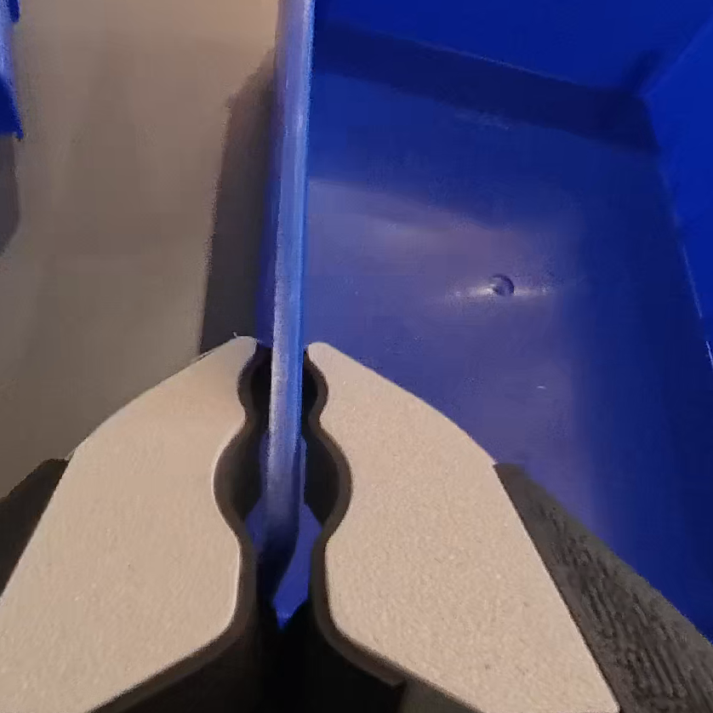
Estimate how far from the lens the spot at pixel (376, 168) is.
Its depth is about 28.8 cm.
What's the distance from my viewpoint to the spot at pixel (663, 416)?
I'd estimate 27.0 cm.
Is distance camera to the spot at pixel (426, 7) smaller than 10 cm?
Nope.
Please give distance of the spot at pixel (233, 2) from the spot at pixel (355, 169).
About 11.8 cm apart.
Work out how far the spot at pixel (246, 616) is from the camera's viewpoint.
About 7.0 cm from the camera.
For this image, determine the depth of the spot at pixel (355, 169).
Depth: 28.4 cm.
